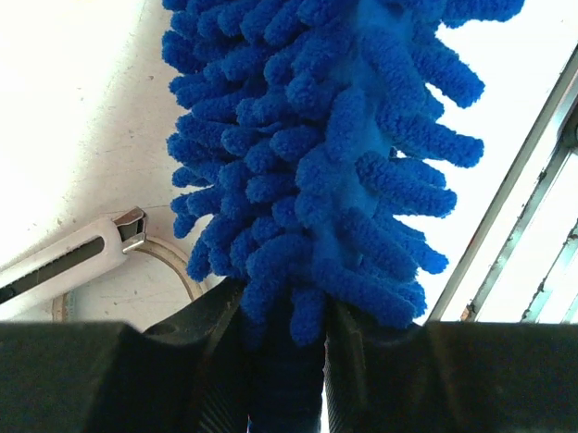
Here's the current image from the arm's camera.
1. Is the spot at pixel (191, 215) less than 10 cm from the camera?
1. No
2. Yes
1. No
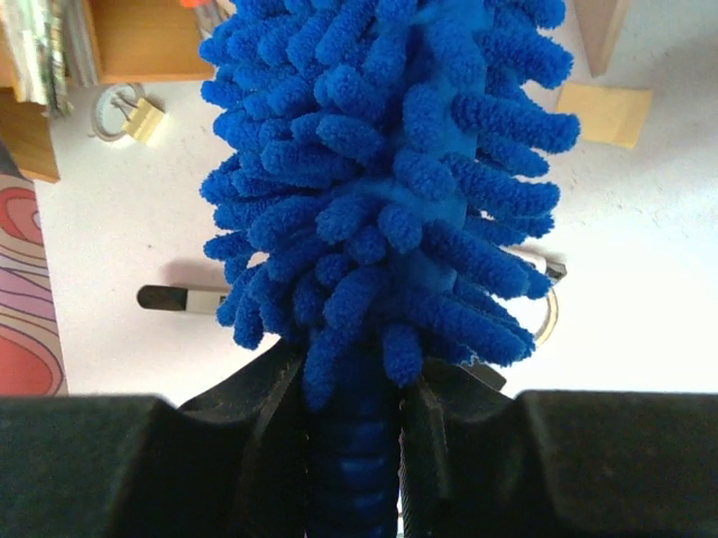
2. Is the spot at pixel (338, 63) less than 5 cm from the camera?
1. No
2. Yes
1. No
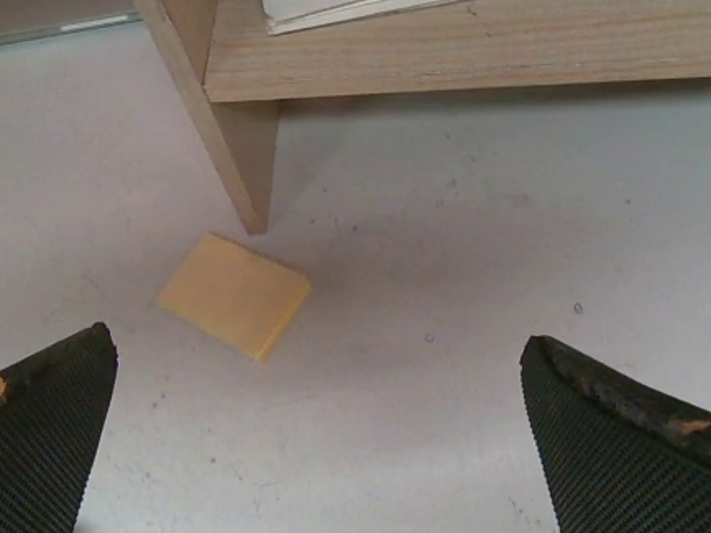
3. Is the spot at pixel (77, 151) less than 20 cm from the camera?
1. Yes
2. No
2. No
